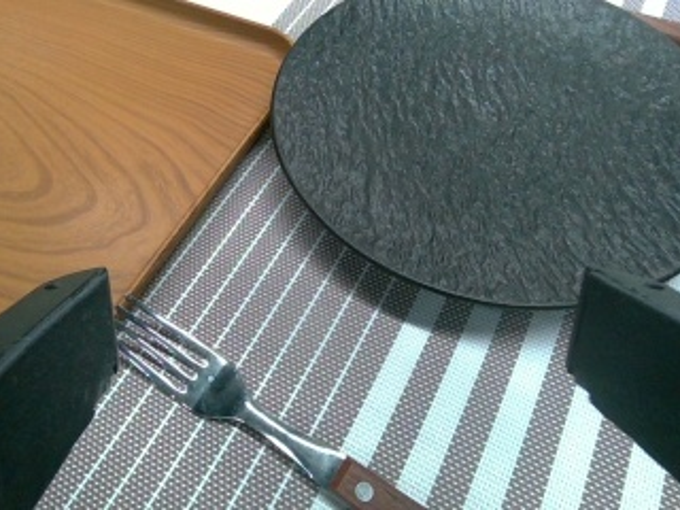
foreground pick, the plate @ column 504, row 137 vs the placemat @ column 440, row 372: The placemat.
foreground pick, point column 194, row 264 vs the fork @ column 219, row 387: The fork @ column 219, row 387.
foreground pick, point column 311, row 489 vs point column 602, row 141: Point column 311, row 489.
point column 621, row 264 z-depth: 8 inches.
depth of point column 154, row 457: 7 inches.
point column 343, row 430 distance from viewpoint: 7 inches.
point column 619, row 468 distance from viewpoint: 7 inches.
